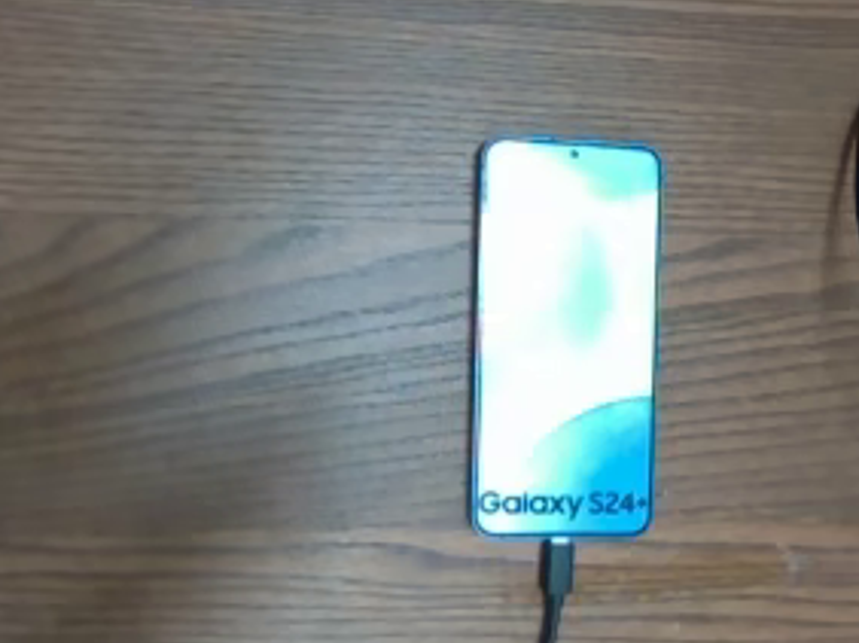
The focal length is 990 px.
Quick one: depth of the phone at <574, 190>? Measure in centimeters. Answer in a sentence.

Looking through the camera, the phone at <574, 190> is about 39.5cm away.

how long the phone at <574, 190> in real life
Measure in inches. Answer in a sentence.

End to end, the phone at <574, 190> spans about 6.2in.

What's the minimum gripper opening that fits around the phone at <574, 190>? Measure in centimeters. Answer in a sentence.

Measured across, the phone at <574, 190> comes to 7.4cm.

